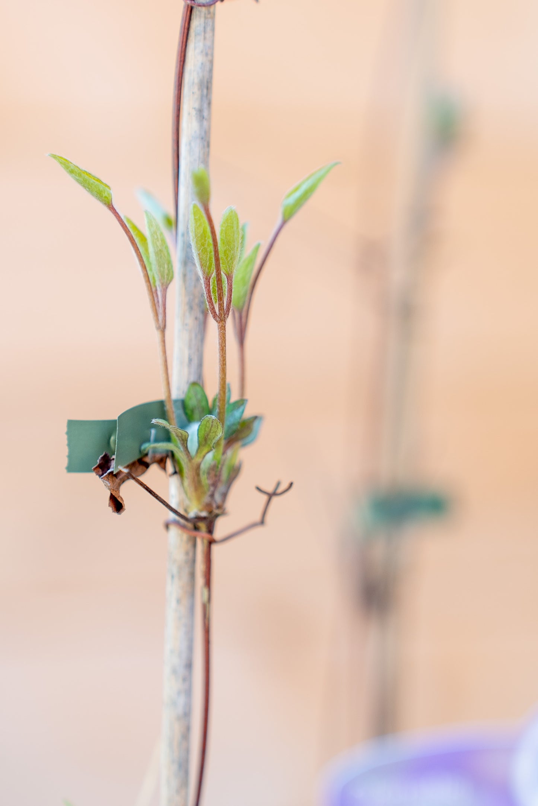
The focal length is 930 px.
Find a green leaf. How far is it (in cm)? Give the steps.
Pixel: (159, 251)
Opposite edges: (148, 210), (166, 287)
Span in the image = sqrt((166 - 148)^2 + (287 - 210)^2) = 79 px
Real span ≈ 1.9 cm
Distance = focal length * real span / span in the image = 930 * 1.9 / 79 = 22.4 cm
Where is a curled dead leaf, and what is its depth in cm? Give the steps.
Pixel: (122, 476)
Opposite edges: (105, 486), (166, 454)
Span in the image = sqrt((166 - 105)^2 + (486 - 454)^2) = 69 px
Real span ≈ 1.7 cm
Distance = focal length * real span / span in the image = 930 * 1.7 / 69 = 22.9 cm
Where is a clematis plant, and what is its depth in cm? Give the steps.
Pixel: (195, 415)
Opposite edges: (195, 802), (200, 168)
Span in the image = sqrt((200 - 195)^2 + (802 - 168)^2) = 634 px
Real span ≈ 15.7 cm
Distance = focal length * real span / span in the image = 930 * 15.7 / 634 = 23.0 cm
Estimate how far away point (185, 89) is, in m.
0.233
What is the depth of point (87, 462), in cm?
22.7
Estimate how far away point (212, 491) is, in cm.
23.7
